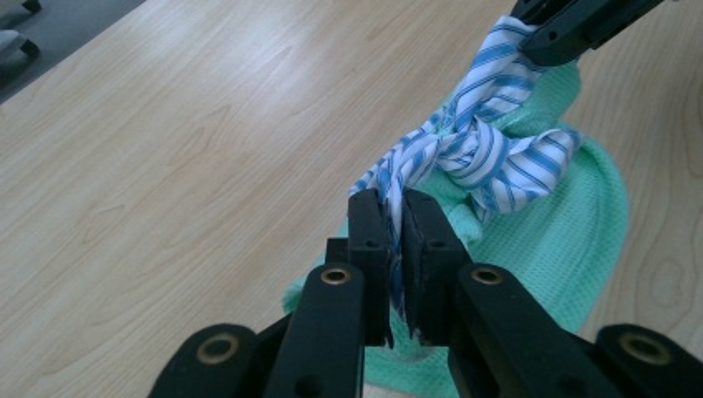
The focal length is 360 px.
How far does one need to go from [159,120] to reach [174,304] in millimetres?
145

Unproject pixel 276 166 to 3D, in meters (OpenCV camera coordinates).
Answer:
(-0.049, -0.021, 0.231)

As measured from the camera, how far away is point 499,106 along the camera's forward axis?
138mm

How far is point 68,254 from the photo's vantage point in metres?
0.219

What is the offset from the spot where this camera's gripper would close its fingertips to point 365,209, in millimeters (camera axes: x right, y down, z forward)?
(-6, -5, -25)

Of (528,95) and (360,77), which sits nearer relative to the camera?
(528,95)

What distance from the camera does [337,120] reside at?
0.243m

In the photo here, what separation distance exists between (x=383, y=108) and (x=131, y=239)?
17.9 centimetres

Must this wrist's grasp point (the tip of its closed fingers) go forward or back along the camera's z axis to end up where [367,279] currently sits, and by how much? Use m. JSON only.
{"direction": "back", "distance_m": 0.039}

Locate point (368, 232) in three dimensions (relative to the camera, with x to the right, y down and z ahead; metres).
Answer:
(0.004, 0.007, 0.079)

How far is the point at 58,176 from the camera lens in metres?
0.253

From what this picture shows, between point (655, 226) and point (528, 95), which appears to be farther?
point (655, 226)

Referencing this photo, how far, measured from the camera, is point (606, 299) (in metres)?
0.166

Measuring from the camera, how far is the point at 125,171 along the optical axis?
0.810ft

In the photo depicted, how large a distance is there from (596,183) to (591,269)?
4.8cm

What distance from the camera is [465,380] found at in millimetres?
64

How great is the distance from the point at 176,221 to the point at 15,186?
137 millimetres

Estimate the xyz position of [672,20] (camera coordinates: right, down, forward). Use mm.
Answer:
(218, -122, 244)

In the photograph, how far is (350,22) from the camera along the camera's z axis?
29.3cm

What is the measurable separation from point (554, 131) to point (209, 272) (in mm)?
180

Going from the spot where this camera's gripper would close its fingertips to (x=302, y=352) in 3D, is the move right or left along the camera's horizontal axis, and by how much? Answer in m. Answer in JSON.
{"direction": "left", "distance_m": 0.017}

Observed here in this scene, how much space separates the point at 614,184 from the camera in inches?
7.30

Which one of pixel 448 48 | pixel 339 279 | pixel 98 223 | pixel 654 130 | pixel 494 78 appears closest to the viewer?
pixel 339 279

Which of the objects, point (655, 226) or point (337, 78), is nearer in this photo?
point (655, 226)

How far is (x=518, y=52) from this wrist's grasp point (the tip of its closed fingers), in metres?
0.086

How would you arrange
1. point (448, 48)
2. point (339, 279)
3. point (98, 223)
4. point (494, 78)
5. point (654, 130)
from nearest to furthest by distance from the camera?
point (339, 279) < point (494, 78) < point (654, 130) < point (98, 223) < point (448, 48)
